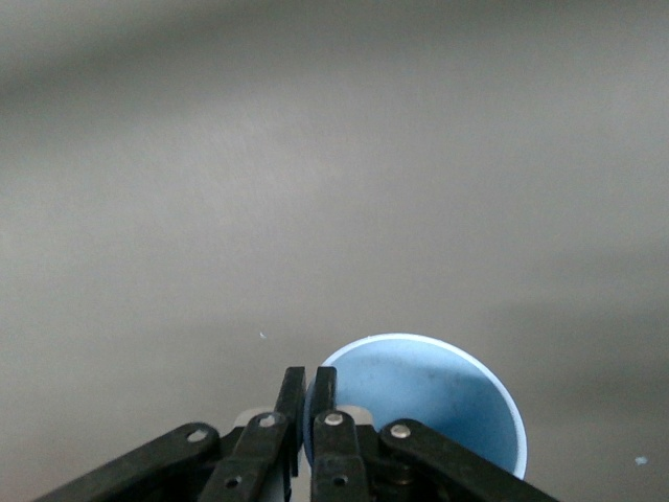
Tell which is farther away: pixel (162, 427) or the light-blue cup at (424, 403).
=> Pixel (162, 427) is deeper.
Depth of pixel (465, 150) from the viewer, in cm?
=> It's about 39.8 cm away.
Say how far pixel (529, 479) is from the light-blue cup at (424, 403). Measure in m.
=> Approximately 0.346 m.
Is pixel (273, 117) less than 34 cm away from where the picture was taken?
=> no
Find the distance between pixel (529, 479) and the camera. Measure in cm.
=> That's 43.0 cm.
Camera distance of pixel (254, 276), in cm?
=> About 47.4 cm from the camera.
